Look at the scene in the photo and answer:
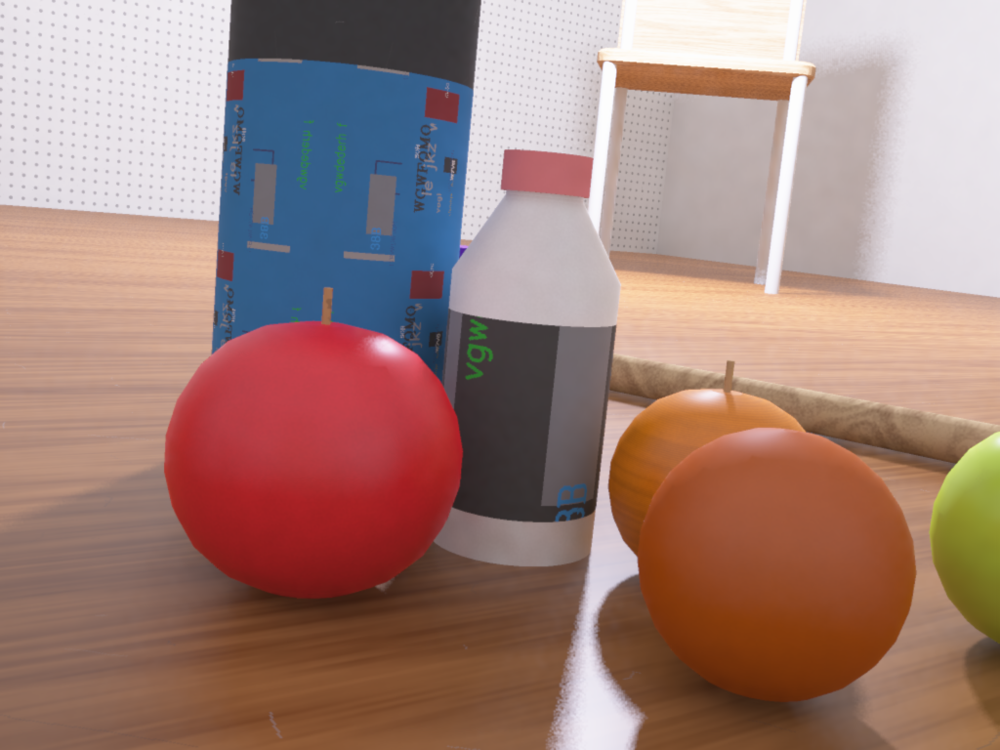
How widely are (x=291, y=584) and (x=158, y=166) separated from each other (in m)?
3.144

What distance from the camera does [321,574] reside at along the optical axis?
10.92 inches

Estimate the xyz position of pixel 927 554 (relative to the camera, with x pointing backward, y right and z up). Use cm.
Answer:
(-40.6, 16.3, -6.8)

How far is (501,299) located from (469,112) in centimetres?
8.4

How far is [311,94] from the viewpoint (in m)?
0.345

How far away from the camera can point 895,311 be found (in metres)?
1.980

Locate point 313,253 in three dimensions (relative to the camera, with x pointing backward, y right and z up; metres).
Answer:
(-0.352, -0.061, 0.040)

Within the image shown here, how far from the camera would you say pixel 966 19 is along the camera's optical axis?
327.9cm

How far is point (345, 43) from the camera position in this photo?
0.342 m

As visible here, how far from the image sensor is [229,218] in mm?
368

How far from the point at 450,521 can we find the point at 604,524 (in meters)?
0.075

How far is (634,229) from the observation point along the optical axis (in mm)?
4313

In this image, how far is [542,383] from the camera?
338 millimetres

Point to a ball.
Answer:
(776, 564)

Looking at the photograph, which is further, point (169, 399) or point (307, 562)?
point (169, 399)

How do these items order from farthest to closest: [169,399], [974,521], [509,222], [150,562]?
[169,399] > [509,222] > [150,562] > [974,521]

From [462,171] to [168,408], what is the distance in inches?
9.19

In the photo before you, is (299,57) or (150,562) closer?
(150,562)
